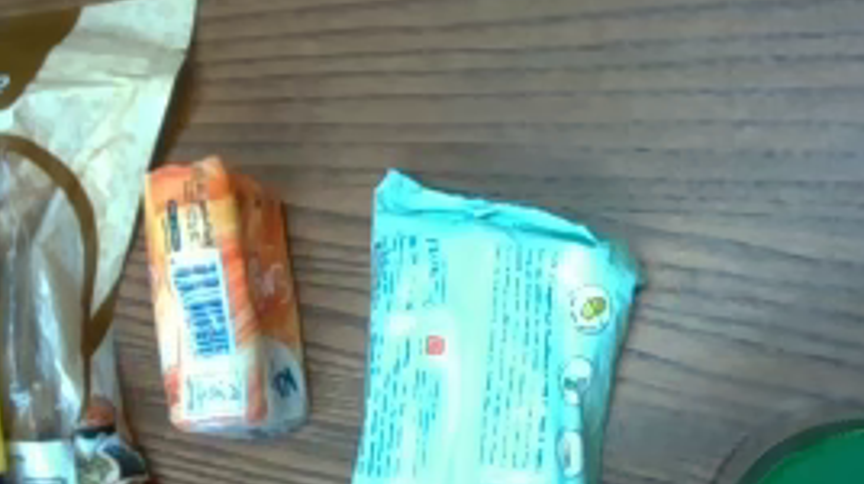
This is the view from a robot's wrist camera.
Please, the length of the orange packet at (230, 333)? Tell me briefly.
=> Maybe 7.7cm.
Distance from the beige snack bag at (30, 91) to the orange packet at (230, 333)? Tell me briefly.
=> About 10.6cm, straight-line.
